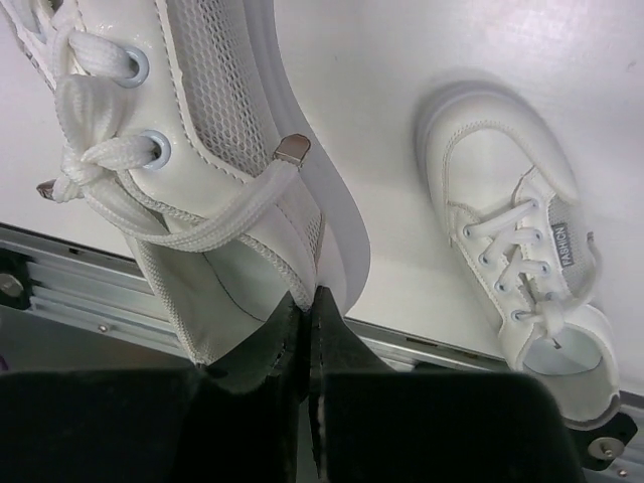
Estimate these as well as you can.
Straight-line distance, the surface at (404, 295) to the surface at (495, 326) in cm? approx. 9.1 centimetres
What's the distance to the surface at (404, 295) from the camera position in cm? approx. 33.8 centimetres
How far away from the viewer does the surface at (253, 206) sit in cm? approx. 11.0 centimetres
Estimate how far from the lens the surface at (250, 91) is. [cm] approx. 11.6 centimetres
Could you check if the surface at (441, 312) is closer to the camera than 60 centimetres? yes
What's the camera's distance to the surface at (484, 95) in cm? approx. 23.2 centimetres
